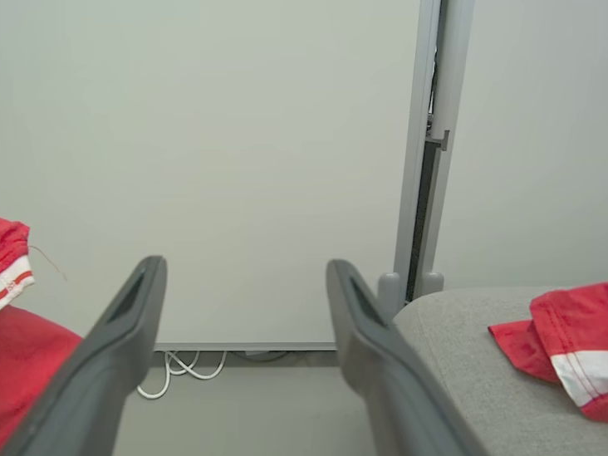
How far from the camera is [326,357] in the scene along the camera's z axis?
3.014 ft

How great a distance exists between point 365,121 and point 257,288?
1.199 ft

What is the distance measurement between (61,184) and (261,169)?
0.366 metres

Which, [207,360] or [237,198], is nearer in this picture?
[237,198]

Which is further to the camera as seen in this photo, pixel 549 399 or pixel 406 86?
pixel 406 86

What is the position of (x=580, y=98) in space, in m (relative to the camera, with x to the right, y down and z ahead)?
(0.437, -0.206, 0.706)

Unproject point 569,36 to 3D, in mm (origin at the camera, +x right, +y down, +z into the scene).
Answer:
(400, -291, 671)

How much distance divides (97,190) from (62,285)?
0.225 metres

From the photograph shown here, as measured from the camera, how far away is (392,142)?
718 millimetres

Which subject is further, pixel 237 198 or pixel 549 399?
pixel 237 198

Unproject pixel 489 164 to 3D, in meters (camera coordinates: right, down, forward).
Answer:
(0.312, -0.108, 0.741)

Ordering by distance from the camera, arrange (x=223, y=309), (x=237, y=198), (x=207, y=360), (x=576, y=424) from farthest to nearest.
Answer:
(x=207, y=360) → (x=223, y=309) → (x=237, y=198) → (x=576, y=424)

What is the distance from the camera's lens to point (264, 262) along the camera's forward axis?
2.553 feet

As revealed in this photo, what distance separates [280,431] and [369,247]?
377 millimetres

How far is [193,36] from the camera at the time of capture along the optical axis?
63.4 centimetres

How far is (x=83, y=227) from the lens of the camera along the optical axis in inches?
28.53

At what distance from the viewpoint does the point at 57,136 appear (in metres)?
0.665

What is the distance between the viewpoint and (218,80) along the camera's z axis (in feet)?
2.163

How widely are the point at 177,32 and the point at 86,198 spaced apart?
1.088ft

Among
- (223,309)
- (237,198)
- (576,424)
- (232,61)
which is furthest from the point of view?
(223,309)

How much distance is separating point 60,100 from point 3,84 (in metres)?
0.099

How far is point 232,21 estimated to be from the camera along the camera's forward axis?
2.074 ft

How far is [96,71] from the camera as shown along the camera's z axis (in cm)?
63.7
